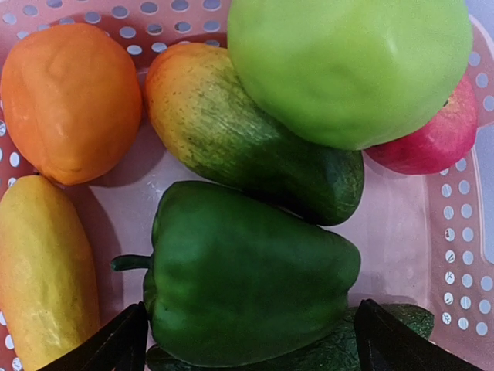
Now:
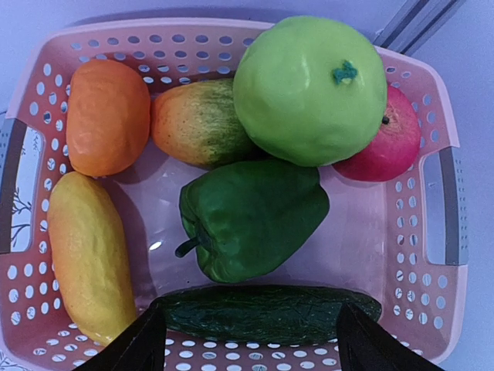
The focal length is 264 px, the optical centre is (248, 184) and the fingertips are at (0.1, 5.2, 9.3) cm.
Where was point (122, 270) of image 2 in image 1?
[85, 322]
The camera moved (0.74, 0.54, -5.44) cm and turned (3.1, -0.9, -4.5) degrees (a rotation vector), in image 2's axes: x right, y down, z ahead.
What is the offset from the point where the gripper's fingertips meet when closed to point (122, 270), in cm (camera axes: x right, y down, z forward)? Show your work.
Match in image 1: (85, 322)
Lens distortion: too large to triangulate
Depth ≈ 14.1 cm
Right of the camera ≈ -7.6 cm
Down from the camera ≈ 5.2 cm
From the fingertips = (right, down, depth) − fingertips = (-7.6, 5.2, 14.1) − (0.1, 5.2, 9.3) = (-7.7, 0.0, 4.8) cm
Would closing now pinch that exact spot? no
